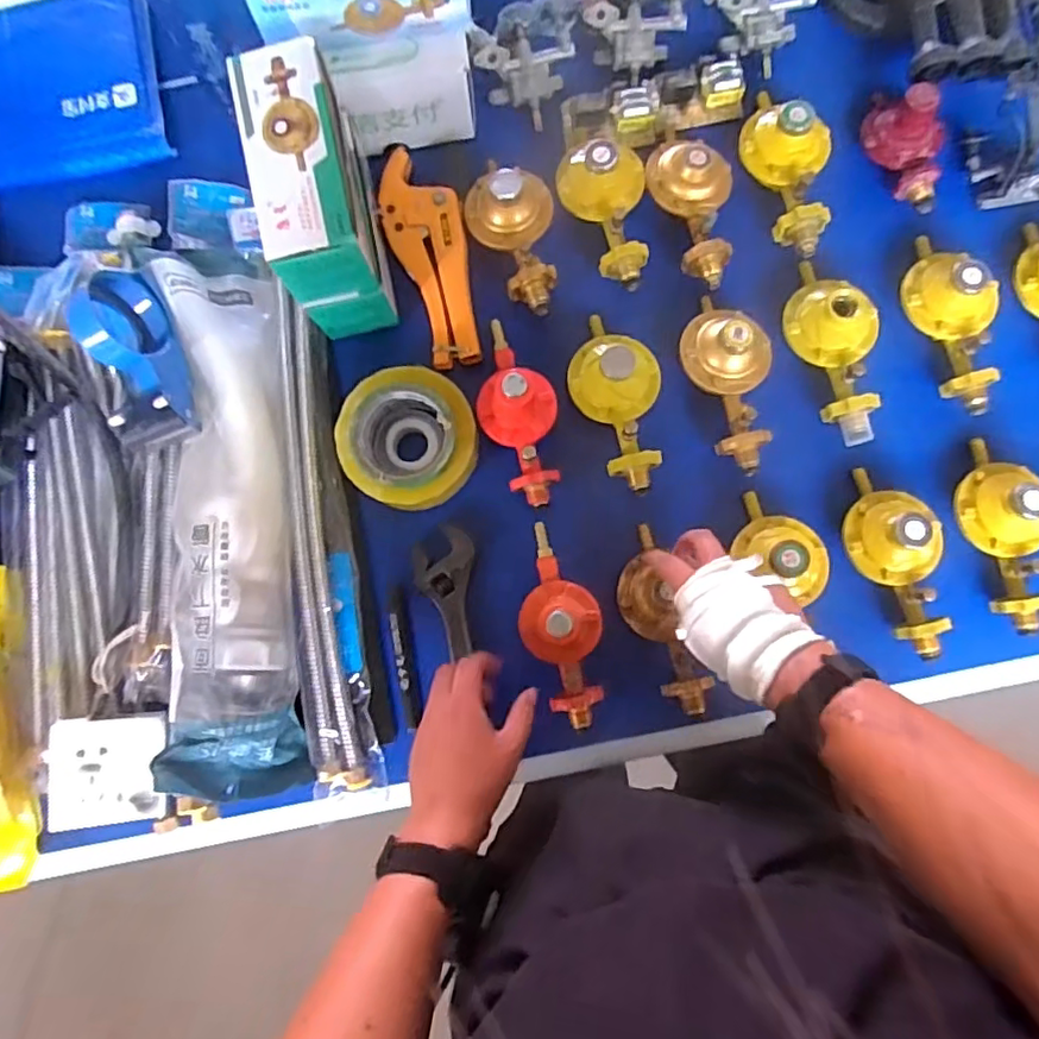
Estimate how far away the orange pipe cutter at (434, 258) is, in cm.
66.3
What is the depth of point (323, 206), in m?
0.555
